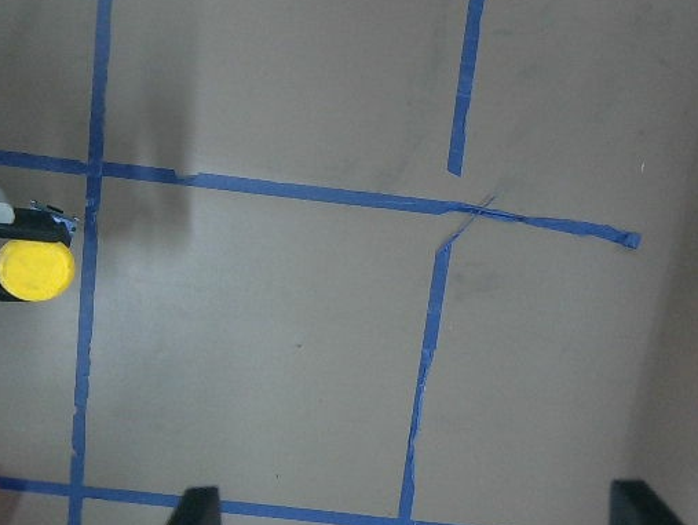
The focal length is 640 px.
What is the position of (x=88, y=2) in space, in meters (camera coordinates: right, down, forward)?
(-0.170, -0.171, 0.423)

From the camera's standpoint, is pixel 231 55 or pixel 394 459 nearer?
pixel 231 55

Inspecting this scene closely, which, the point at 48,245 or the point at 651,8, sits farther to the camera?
the point at 651,8

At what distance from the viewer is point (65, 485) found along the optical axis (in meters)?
0.464

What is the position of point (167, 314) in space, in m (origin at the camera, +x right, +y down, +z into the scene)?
(-0.126, 0.036, 0.448)

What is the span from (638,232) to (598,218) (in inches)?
1.17

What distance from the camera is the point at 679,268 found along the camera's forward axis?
0.441m

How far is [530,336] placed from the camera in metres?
0.447

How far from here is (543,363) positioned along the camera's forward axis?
1.475 ft

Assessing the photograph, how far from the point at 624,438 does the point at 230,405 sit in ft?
0.932

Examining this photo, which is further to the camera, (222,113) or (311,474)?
(311,474)

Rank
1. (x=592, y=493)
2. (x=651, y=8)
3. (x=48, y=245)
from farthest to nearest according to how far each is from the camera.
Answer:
(x=592, y=493), (x=651, y=8), (x=48, y=245)

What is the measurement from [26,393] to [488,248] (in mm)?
340

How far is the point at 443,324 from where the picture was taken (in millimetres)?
447

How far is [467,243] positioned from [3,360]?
1.099 feet

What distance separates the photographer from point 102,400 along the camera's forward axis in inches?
17.94

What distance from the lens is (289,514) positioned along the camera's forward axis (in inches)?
18.32

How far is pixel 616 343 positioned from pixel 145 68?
1.227 ft

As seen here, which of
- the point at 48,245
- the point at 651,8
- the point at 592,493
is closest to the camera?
the point at 48,245

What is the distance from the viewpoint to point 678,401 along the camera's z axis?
1.484 feet

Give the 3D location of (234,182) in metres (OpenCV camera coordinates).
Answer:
(-0.077, -0.054, 0.436)

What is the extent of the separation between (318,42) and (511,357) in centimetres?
25.3

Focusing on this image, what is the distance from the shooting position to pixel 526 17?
42.1 centimetres
